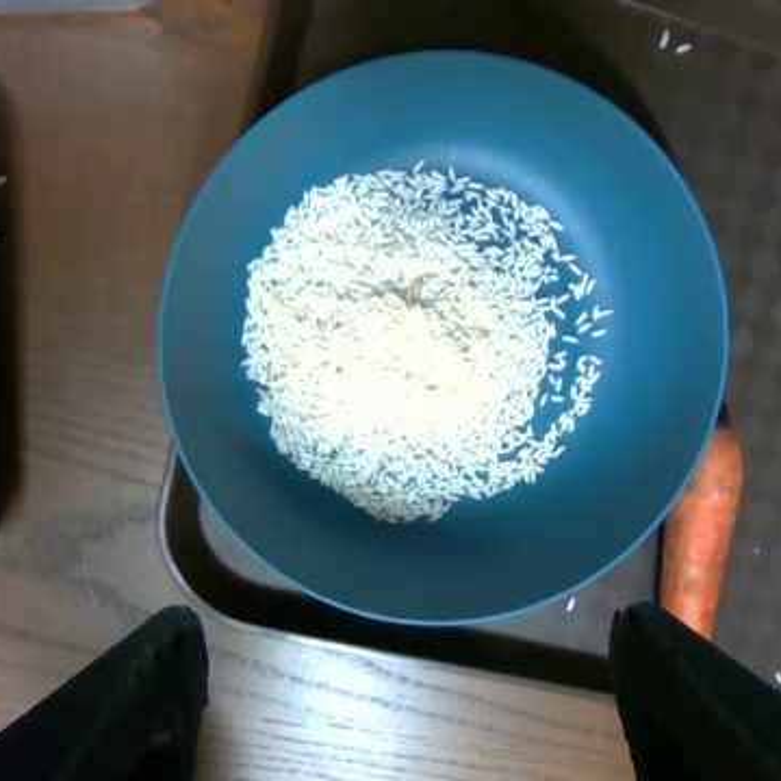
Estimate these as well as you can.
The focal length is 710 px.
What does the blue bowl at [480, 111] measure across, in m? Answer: 0.205 meters
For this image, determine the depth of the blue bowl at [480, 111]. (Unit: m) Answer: 0.260 meters
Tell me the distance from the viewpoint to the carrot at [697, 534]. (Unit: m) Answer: 0.293 meters
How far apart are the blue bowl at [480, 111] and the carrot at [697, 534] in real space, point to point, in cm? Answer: 19.1 centimeters
